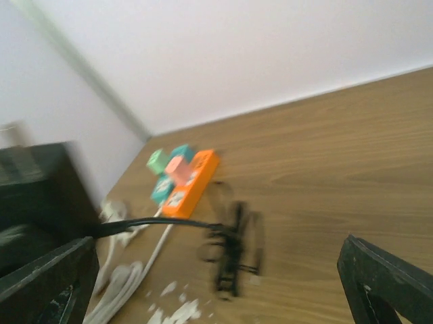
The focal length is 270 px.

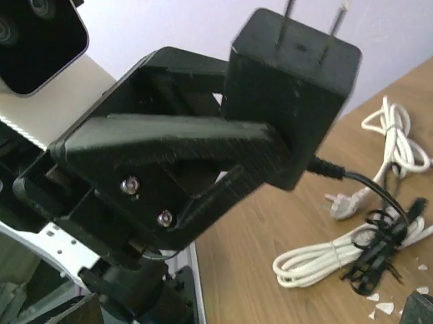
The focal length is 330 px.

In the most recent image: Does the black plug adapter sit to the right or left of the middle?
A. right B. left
A.
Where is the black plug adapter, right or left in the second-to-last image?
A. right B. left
B.
